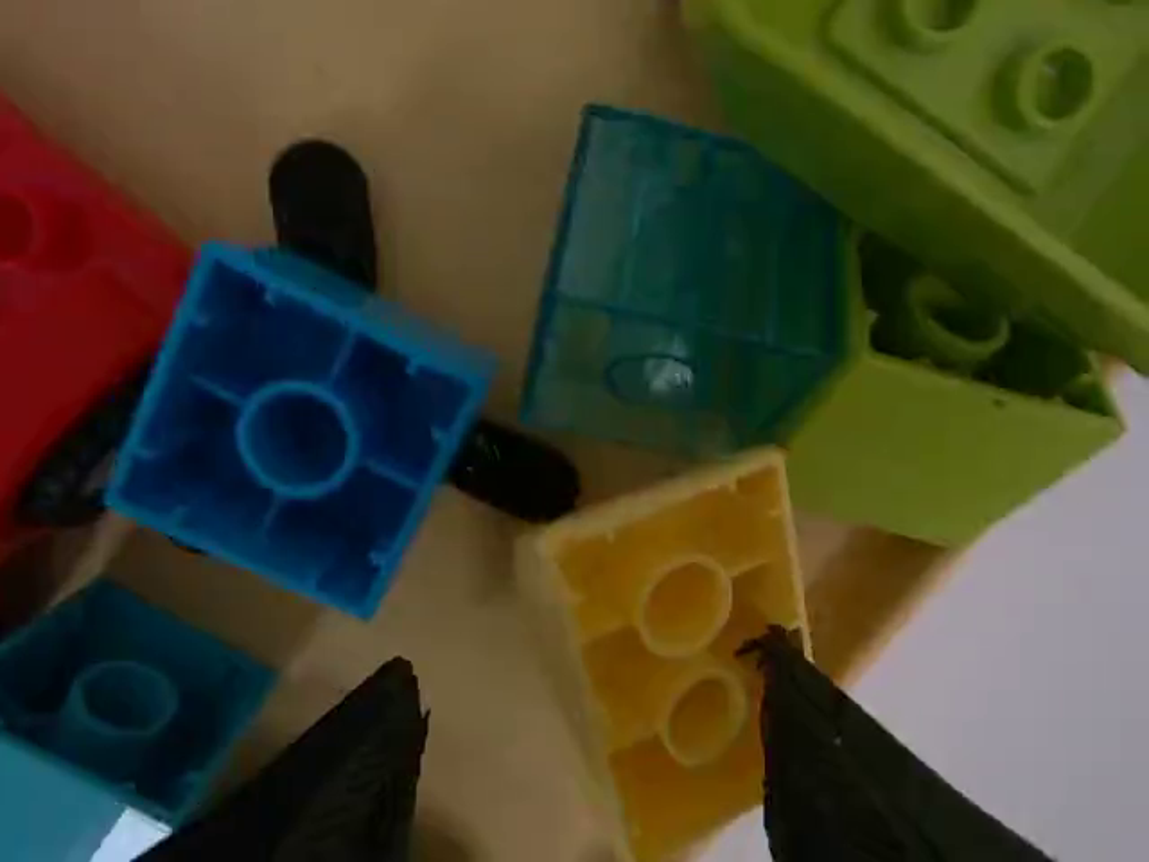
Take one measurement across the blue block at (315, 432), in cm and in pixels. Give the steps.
Real span ≈ 3.2 cm
Endpoints: (157, 366), (437, 483)
Span in pixels = sqrt((437 - 157)^2 + (483 - 366)^2) = 303 px
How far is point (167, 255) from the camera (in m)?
0.083
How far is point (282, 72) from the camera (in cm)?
9.2
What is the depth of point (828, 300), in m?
0.079
